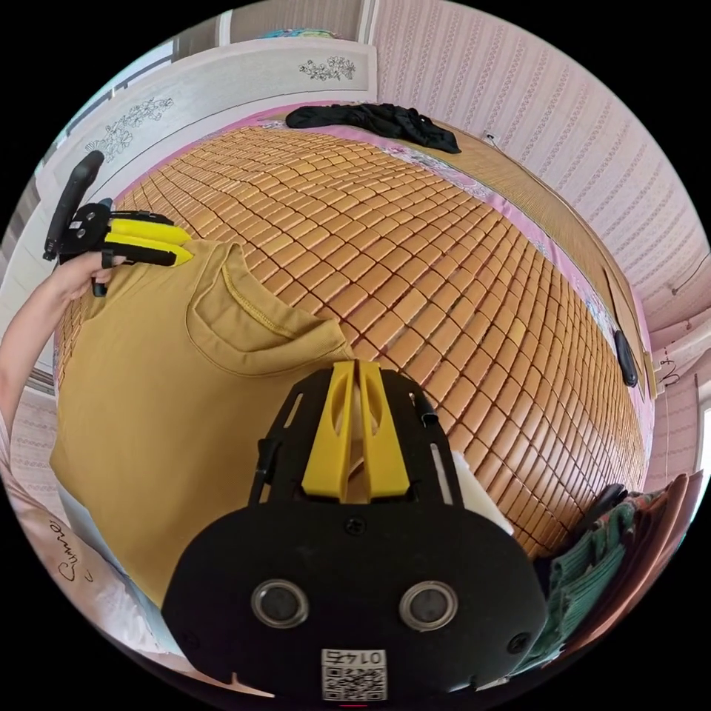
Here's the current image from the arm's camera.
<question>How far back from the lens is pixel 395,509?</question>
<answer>Approximately 4.7 centimeters.</answer>
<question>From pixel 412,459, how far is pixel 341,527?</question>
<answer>Roughly 3.3 centimeters.</answer>
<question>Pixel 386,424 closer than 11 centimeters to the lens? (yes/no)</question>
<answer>Yes.</answer>
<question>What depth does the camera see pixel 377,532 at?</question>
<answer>I'd say 4.2 centimeters.</answer>
